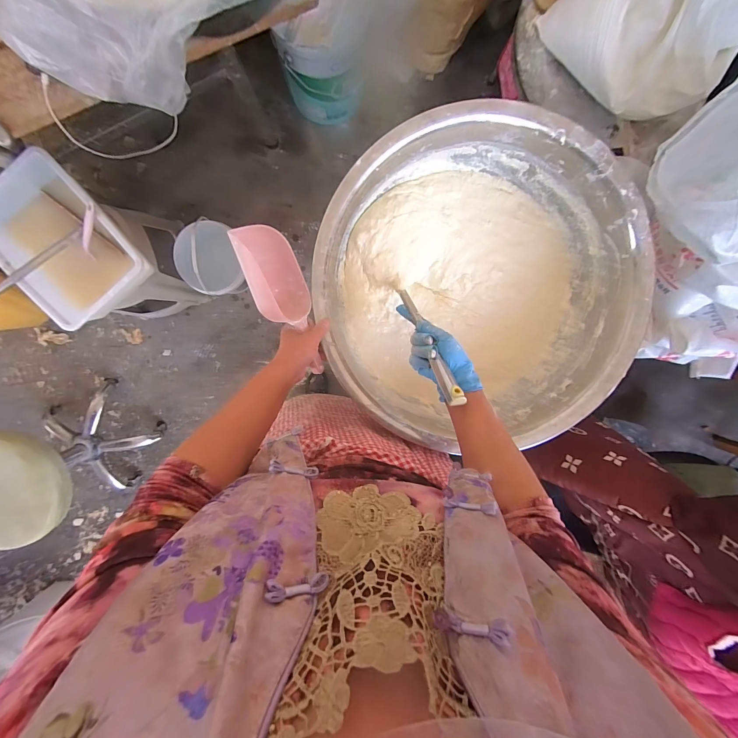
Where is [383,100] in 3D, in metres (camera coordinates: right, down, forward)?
(0.053, -0.972, 1.139)

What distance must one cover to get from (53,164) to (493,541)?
1152mm

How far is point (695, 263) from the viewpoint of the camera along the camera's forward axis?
29.09 inches

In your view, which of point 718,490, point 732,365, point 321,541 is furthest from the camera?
point 718,490

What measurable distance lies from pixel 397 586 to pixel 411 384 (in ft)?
1.66

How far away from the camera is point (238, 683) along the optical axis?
14.3cm

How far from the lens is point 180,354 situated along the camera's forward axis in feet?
4.10

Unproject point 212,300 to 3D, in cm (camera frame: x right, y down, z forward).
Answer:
(-60.5, -26.3, 121.8)

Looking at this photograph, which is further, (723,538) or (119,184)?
(119,184)

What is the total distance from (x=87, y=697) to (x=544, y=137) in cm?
75.9

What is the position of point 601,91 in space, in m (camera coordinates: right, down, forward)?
(0.557, -0.664, 0.755)

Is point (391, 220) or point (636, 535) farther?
point (636, 535)

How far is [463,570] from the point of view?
0.20 m

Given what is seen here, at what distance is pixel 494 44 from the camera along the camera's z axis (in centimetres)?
116.5

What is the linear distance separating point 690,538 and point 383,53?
1.45m

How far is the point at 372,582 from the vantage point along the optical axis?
7.57 inches

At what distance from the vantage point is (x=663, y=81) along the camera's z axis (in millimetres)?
701

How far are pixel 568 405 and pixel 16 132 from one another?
3.828 ft

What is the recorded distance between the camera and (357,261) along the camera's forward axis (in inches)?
23.09

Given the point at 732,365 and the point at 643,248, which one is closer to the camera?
the point at 643,248

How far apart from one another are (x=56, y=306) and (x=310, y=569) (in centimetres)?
104.1

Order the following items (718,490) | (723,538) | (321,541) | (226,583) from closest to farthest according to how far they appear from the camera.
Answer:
(226,583)
(321,541)
(723,538)
(718,490)

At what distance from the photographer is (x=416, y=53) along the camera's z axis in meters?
1.06
